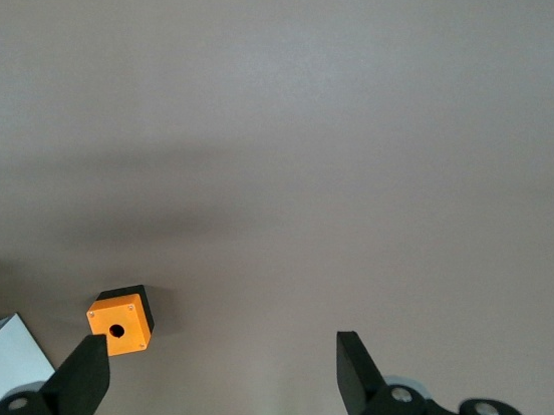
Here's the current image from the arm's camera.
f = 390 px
With the gripper as reference, the orange box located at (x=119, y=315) sits to the left.
The fingertips would draw level with the orange box after a forward move of 15.0 inches.
